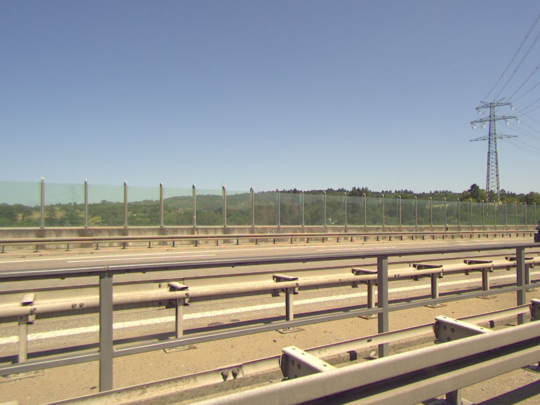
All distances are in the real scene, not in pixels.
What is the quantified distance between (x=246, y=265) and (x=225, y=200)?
13472 millimetres

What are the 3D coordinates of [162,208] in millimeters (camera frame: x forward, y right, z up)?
(23110, -6272, -359)

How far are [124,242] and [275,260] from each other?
11.5m

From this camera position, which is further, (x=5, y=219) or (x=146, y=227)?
(x=146, y=227)

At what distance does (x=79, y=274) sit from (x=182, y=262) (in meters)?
3.84

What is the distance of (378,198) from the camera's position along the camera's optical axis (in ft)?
106

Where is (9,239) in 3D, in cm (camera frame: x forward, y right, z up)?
(1848, -1208, -163)

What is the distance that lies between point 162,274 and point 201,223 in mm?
14006

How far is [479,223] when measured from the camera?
38725mm

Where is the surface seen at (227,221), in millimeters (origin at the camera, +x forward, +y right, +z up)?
(25451, -2732, -1172)

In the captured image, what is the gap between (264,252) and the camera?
1723cm

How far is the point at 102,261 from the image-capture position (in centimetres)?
1370

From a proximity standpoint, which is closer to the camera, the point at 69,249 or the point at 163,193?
the point at 69,249

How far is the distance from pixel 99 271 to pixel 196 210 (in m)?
13.2

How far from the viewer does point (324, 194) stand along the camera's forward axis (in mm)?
29115

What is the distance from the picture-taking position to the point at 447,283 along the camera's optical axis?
822 cm

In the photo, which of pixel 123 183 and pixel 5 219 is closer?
pixel 5 219

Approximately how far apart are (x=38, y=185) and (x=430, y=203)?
1188 inches

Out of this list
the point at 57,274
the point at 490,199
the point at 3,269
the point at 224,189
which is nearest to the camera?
the point at 57,274

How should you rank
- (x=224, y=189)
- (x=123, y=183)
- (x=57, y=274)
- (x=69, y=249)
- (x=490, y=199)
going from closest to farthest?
(x=57, y=274) < (x=69, y=249) < (x=123, y=183) < (x=224, y=189) < (x=490, y=199)

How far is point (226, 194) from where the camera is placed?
2515 cm

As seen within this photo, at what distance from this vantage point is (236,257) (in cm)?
1489

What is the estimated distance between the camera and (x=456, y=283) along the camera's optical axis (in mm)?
7722
